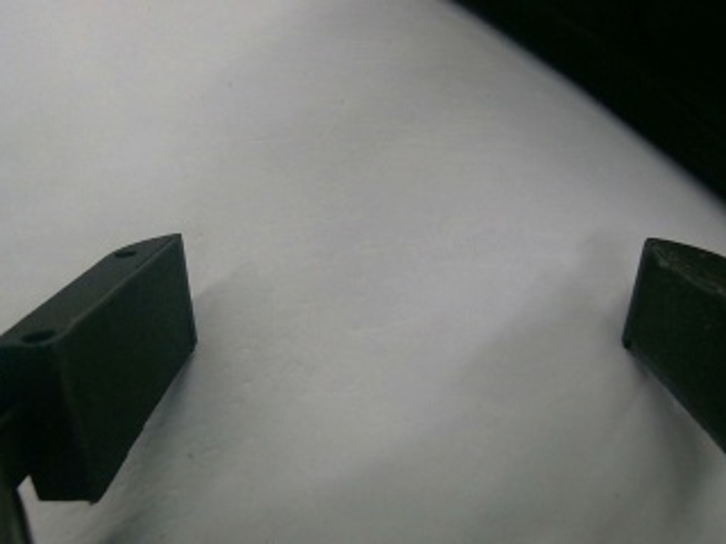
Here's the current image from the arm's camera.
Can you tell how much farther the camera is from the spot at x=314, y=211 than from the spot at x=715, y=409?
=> Depth difference is 0.045 m.
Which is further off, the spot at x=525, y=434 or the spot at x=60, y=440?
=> The spot at x=525, y=434 is farther.
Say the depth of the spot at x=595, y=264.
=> That's 0.108 m.
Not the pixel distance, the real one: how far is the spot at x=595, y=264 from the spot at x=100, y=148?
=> I get 0.120 m.
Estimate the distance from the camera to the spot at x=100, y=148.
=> It's roughly 0.122 m from the lens.
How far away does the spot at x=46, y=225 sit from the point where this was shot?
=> The camera is 0.113 m from the spot at x=46, y=225.
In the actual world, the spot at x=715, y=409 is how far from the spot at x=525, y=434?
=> Around 0.033 m.
